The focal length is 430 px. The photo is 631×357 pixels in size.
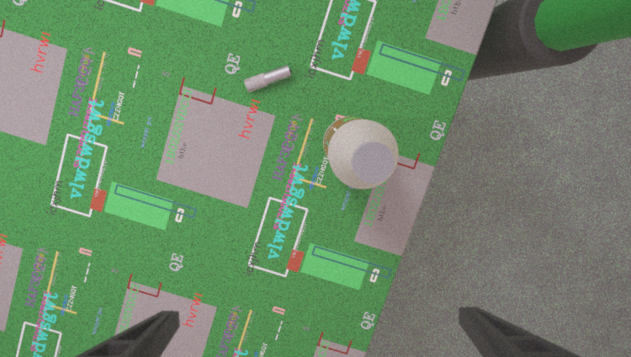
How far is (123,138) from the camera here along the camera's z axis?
48.1 cm

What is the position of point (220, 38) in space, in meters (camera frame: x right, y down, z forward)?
(-0.104, -0.152, 0.466)

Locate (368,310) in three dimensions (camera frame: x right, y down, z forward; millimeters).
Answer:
(64, 158, 521)

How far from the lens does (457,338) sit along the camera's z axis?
1.236 m

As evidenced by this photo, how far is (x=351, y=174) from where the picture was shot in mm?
344

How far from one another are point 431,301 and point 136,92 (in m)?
1.006

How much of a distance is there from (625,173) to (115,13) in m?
1.262

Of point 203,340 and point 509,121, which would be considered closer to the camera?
point 203,340

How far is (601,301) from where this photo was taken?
1.226 metres

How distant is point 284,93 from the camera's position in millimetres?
477

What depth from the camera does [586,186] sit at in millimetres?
1171

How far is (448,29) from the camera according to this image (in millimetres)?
470

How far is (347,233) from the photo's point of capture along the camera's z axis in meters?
0.505

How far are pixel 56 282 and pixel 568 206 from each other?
1.192 m

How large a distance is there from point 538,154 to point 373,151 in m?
1.002

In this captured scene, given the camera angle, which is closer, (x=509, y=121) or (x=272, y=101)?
(x=272, y=101)
